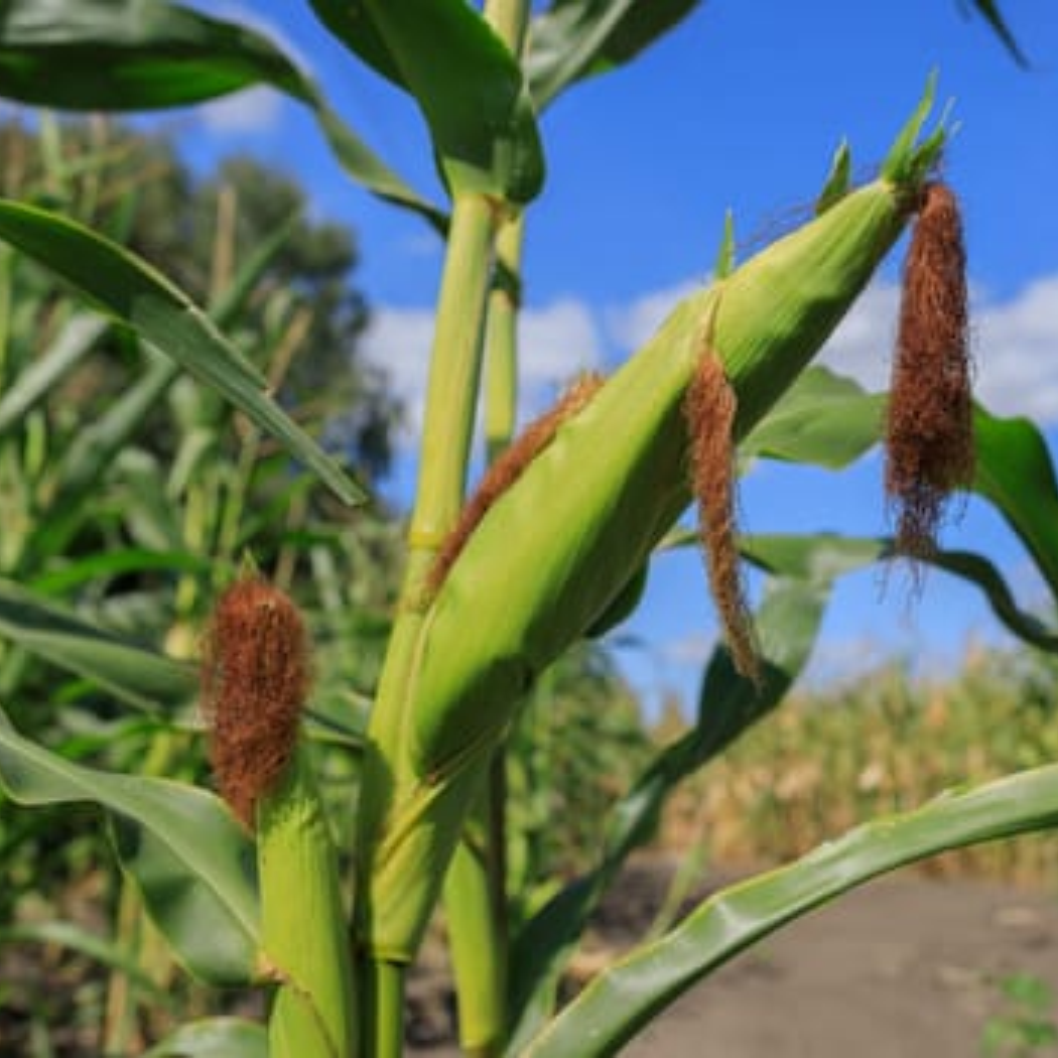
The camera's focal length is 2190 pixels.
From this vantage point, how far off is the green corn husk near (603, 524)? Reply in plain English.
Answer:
Depth: 571 millimetres.
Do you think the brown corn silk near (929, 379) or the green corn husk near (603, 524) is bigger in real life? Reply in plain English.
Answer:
The green corn husk, by longest dimension.
